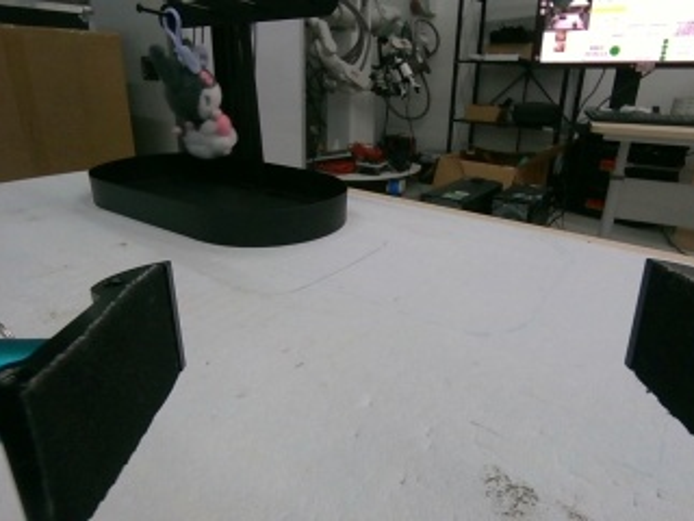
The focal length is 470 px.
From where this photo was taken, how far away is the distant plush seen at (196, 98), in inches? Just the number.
19.8
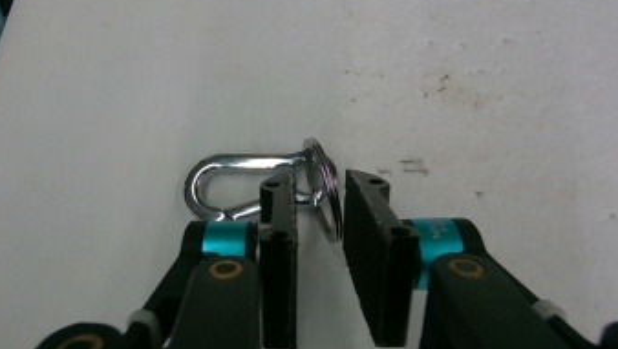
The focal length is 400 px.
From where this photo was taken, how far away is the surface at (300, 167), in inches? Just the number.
5.1
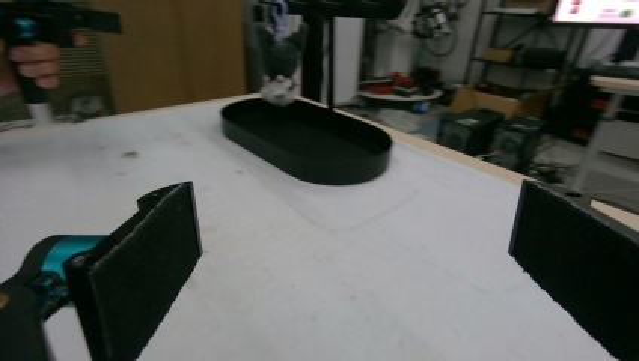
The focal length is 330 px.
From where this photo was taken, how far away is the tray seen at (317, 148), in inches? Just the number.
18.4
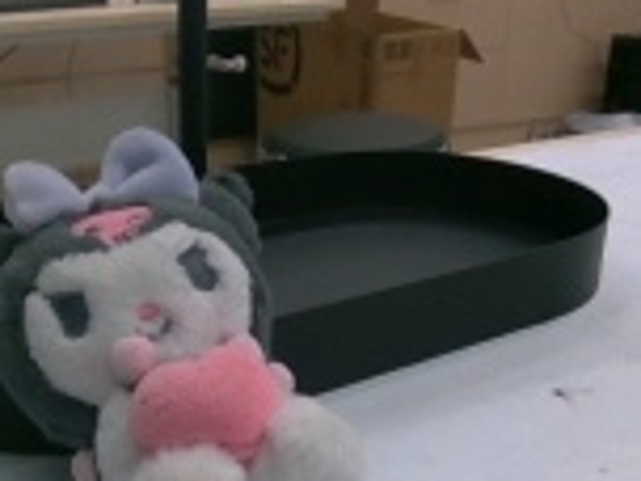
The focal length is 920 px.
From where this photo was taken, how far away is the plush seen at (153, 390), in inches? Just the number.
6.8
